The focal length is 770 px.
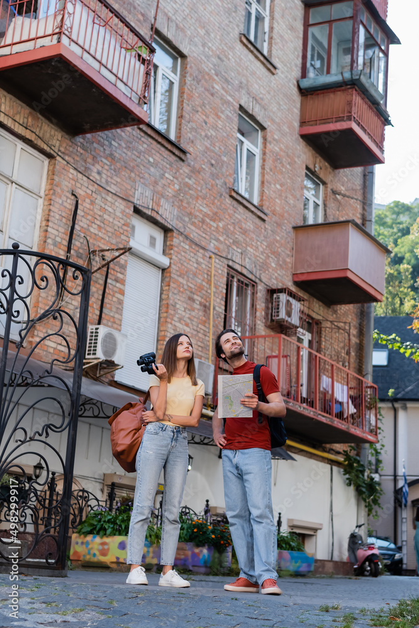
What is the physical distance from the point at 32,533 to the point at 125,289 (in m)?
4.59

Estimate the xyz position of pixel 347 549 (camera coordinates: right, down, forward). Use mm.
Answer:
(3251, 5560, 18172)

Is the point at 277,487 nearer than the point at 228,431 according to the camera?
No

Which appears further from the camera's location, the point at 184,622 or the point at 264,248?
the point at 264,248

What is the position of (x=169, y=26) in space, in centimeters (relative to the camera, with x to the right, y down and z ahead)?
(-68, -498, 1330)

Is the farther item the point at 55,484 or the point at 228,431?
the point at 55,484

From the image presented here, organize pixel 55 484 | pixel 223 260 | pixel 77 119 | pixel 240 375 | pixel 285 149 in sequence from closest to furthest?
pixel 240 375, pixel 55 484, pixel 77 119, pixel 223 260, pixel 285 149

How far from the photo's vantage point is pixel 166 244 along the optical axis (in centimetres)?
1302

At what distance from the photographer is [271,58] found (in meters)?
16.7

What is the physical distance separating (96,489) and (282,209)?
8197mm

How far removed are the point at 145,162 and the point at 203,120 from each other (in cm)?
216

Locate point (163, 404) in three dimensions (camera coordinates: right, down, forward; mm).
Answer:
(-344, 671, 5688)

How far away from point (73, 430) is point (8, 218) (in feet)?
15.4

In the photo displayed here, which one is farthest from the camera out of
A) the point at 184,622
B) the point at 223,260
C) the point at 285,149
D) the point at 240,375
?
the point at 285,149

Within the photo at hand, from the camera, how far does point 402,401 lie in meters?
35.4

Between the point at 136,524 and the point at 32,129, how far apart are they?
6.50 metres

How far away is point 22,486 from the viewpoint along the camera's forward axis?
6164 millimetres

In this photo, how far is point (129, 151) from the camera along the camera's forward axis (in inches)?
478

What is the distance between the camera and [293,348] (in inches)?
650

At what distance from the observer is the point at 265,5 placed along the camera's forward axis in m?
17.2

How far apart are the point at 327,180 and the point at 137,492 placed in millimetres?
14560

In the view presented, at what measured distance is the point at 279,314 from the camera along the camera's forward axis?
615 inches

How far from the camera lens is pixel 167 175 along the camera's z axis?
12984 millimetres
